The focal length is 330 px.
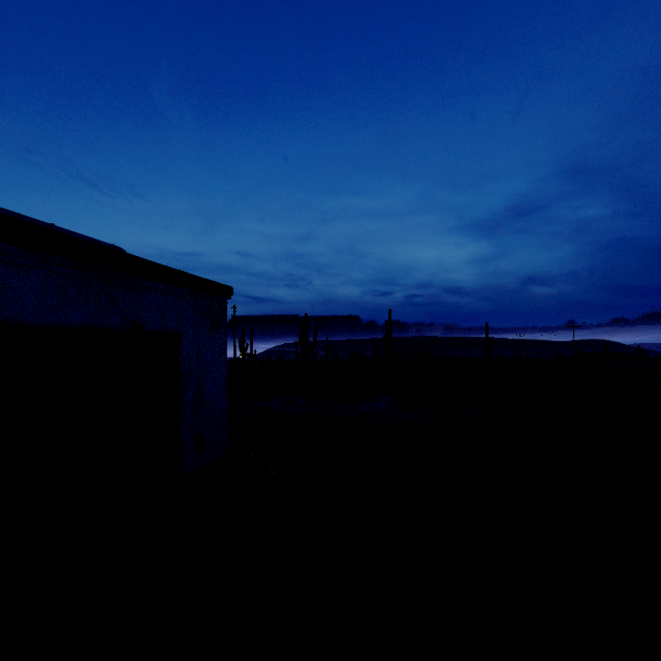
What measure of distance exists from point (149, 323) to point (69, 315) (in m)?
1.16

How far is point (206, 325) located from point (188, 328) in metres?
0.50

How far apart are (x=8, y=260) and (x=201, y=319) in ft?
9.95

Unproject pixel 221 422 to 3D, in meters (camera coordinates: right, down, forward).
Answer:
(-2.19, 1.85, 6.63)

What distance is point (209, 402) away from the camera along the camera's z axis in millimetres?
6266

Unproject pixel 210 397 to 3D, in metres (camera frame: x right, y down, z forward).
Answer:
(-2.30, 1.27, 6.30)

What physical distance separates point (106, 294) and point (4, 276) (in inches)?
43.1

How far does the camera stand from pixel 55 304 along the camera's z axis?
3.67 m

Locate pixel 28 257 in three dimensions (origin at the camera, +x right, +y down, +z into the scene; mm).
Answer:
(-3124, -753, 3418)

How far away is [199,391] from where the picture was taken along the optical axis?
602 cm

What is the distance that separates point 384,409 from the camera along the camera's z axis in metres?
18.8

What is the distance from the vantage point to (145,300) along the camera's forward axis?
4.88 m

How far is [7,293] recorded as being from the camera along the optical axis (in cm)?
325

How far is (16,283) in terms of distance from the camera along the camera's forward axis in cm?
332

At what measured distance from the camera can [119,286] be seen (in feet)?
14.7

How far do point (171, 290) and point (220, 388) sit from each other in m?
2.24

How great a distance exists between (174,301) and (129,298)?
87cm

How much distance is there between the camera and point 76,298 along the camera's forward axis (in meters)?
3.91
